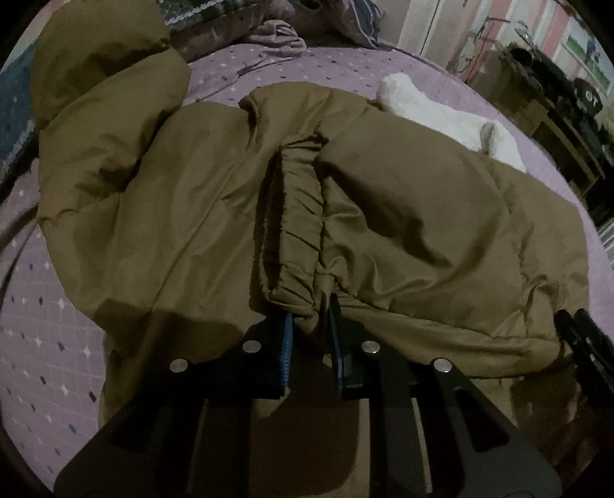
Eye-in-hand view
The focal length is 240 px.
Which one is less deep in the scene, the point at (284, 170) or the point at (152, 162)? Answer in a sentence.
Looking at the point at (284, 170) and the point at (152, 162), the camera sits closer to the point at (284, 170).
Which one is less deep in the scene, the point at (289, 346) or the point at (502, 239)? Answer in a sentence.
Looking at the point at (289, 346) and the point at (502, 239), the camera sits closer to the point at (289, 346).
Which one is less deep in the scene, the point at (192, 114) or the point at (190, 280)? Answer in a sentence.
Looking at the point at (192, 114) and the point at (190, 280), the camera sits closer to the point at (190, 280).
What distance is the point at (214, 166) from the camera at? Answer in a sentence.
Seen from the camera, the point at (214, 166) lies at a depth of 13.4cm.
